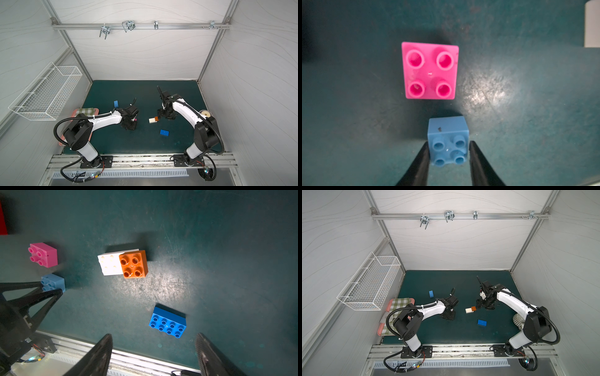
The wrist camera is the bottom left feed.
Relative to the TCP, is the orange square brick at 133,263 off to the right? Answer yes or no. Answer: no
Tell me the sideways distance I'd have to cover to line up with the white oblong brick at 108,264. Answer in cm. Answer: left: 7
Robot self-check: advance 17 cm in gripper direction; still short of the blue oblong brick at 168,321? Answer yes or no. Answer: no
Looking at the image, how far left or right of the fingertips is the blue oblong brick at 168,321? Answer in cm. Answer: right: 3
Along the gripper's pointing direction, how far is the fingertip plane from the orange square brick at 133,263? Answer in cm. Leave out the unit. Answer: 7
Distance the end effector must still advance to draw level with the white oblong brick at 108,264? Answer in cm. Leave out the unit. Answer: 10
